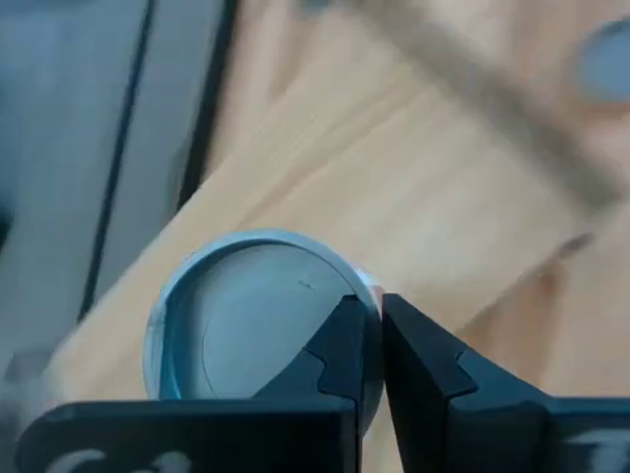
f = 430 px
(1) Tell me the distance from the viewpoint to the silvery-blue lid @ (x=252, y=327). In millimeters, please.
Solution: The camera sees the silvery-blue lid @ (x=252, y=327) at a depth of 120 mm.
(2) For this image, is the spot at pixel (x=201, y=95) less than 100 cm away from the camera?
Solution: yes
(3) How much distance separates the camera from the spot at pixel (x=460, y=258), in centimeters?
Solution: From the viewpoint of this photo, the spot at pixel (x=460, y=258) is 22.9 cm away.
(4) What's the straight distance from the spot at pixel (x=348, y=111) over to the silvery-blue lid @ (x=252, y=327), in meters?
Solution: Measured in 3D, the distance from the spot at pixel (x=348, y=111) to the silvery-blue lid @ (x=252, y=327) is 0.193 m.
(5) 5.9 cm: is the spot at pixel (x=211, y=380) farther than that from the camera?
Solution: yes
